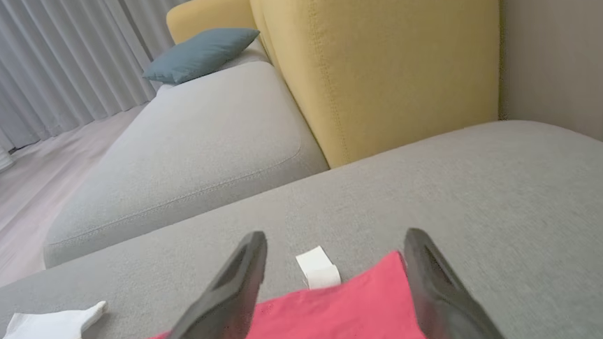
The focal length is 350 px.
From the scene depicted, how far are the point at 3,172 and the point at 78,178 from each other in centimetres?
140.5

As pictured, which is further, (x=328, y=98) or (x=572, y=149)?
(x=328, y=98)

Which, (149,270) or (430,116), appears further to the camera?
(430,116)

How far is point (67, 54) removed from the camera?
3435mm

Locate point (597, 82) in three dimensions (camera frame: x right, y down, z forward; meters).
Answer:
(0.369, -0.110, 0.409)

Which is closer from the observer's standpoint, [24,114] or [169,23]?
[169,23]

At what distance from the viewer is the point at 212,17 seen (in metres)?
2.66

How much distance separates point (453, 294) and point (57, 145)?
3.83m

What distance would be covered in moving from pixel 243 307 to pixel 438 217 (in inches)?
10.31

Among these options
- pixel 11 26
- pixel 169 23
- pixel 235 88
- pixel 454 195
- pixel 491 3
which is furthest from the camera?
pixel 11 26

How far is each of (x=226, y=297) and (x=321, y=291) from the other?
187 mm

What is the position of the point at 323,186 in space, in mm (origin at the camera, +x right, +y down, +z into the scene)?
(27, 21, 429)

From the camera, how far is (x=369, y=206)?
350 mm

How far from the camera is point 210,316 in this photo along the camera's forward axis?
2.93 inches

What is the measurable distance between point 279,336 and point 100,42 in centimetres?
388.4

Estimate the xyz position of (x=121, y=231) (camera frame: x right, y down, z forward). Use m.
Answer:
(-0.317, 0.111, 0.622)

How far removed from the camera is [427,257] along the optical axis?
9.0 cm

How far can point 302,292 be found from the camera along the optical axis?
0.26 m

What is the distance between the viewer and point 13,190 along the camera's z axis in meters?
2.35

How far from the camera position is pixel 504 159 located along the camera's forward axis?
14.33 inches

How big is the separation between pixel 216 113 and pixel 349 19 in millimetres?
513

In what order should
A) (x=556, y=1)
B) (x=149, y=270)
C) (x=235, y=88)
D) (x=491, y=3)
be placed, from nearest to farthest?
(x=149, y=270) < (x=556, y=1) < (x=491, y=3) < (x=235, y=88)

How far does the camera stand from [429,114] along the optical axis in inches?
21.93
